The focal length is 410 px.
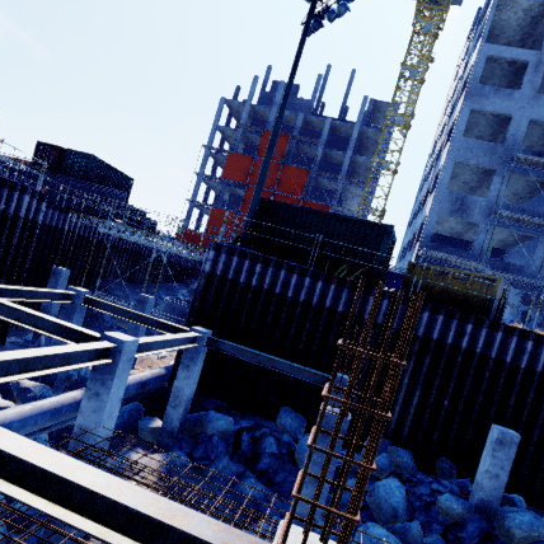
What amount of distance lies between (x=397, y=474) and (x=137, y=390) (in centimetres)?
946

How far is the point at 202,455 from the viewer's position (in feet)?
43.0

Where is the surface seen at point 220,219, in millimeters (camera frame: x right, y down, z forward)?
(-7143, -7121, 57007)

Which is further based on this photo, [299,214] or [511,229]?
[511,229]

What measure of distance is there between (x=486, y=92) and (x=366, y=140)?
3029 centimetres

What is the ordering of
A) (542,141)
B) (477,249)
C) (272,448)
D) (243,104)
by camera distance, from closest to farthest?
(272,448) < (477,249) < (542,141) < (243,104)

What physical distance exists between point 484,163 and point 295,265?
848 inches

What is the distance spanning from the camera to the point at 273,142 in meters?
17.2

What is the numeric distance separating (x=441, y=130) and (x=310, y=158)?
2274 centimetres

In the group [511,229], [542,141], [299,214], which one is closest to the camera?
[299,214]

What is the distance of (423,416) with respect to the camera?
14.3 metres

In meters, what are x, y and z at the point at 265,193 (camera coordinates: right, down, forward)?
(-0.95, -10.42, 56.13)

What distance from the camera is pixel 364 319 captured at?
1503 cm

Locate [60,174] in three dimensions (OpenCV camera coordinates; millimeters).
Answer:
(-16409, -7422, 32064)

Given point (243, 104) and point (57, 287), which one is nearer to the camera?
point (57, 287)

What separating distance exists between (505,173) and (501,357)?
20.1 metres

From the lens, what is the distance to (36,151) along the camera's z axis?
3464cm

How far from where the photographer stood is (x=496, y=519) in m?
11.4

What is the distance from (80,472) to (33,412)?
742 centimetres

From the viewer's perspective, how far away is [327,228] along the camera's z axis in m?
17.1

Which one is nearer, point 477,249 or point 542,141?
point 477,249

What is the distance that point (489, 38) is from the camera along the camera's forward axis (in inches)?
1399

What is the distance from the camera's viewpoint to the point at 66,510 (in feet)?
11.7
